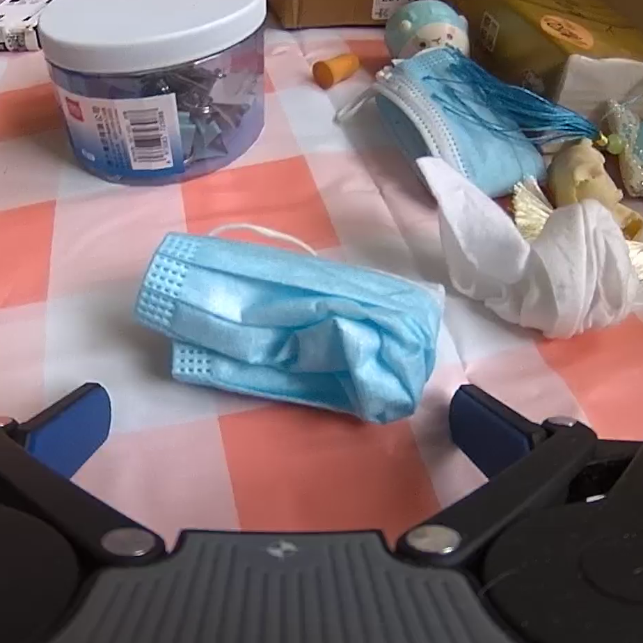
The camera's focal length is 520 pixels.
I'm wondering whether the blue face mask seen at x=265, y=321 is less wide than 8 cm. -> Yes
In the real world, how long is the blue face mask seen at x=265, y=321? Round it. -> 8 cm
